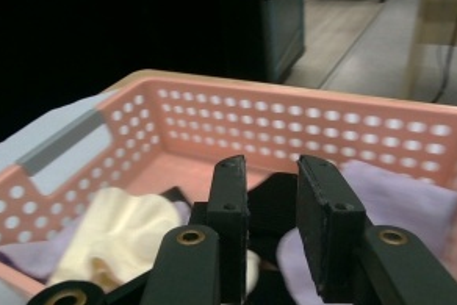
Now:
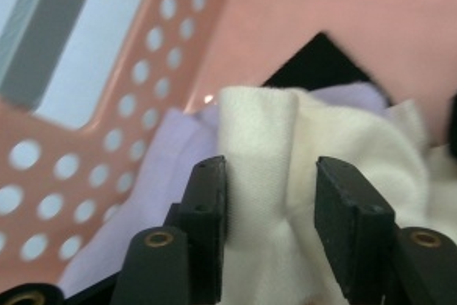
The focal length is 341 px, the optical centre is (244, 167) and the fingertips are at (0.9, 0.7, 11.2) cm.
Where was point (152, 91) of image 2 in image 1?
[86, 195]
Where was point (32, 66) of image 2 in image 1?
[40, 160]
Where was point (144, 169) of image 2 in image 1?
[63, 233]
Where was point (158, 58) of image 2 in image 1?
[95, 182]
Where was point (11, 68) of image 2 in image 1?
[32, 158]
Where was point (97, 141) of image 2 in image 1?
[49, 204]
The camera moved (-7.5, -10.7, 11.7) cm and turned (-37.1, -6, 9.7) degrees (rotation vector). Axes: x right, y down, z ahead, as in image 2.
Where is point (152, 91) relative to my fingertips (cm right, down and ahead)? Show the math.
Match in image 1: (86, 195)
Lens distortion: small
With the camera's turn undone = (86, 195) rotated by (37.1, 6, -9.7) degrees = (96, -15)
Disparity in y = -15 - 91 = -106 px
Pixels from centre = -15 - 167 = -182 px
Depth = (focal length * move down - pixels from centre * move ahead) / disparity = (341 * (-10.7) - (-182) * 11.7) / (-106) = (-3648.7 - (-2129.4)) / (-106) = -1519.3 / (-106) = 14.3 cm
Right of the camera = (x - centre x) * depth / focal length = (152 - 244) * 14.3 / 341 = -3.9 cm
Down from the camera = (y - centre y) * depth / focal length = (91 - 167) * 14.3 / 341 = -3.2 cm
Offset = (right, down, depth) - fingertips = (-3.9, -3.2, 14.3) - (0.9, 0.7, 11.2) = (-4.8, -3.9, 3.1) cm
Between the fingers? no
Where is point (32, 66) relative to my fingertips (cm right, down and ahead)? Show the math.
Match in image 1: (40, 160)
Lens distortion: small
With the camera's turn undone = (40, 160) rotated by (37.1, 6, -9.7) degrees = (30, -48)
Disparity in y = -48 - 66 = -114 px
Pixels from centre = -48 - 167 = -215 px
Depth = (focal length * move down - pixels from centre * move ahead) / disparity = (341 * (-10.7) - (-215) * 11.7) / (-114) = (-3648.7 - (-2515.5)) / (-114) = -1133.2 / (-114) = 9.9 cm
Right of the camera = (x - centre x) * depth / focal length = (32 - 244) * 9.9 / 341 = -6.2 cm
Down from the camera = (y - centre y) * depth / focal length = (66 - 167) * 9.9 / 341 = -2.9 cm
Offset = (right, down, depth) - fingertips = (-6.2, -2.9, 9.9) - (0.9, 0.7, 11.2) = (-7.1, -3.6, -1.3) cm
Between the fingers? no
